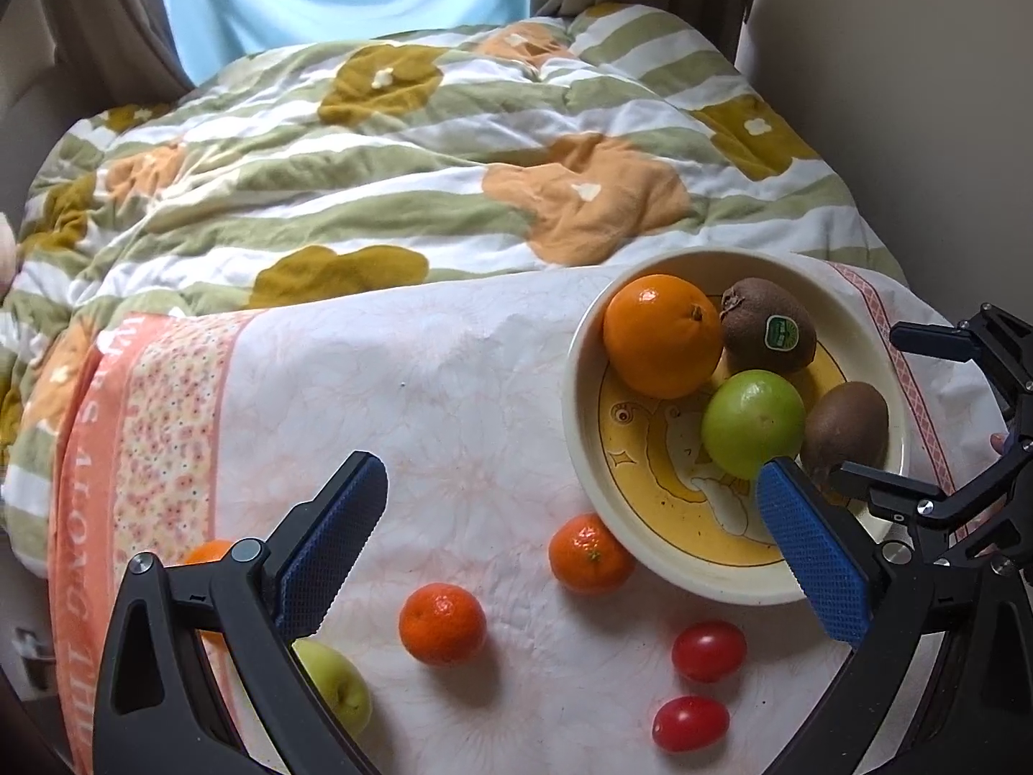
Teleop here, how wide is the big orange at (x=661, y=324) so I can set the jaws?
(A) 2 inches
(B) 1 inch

(A)

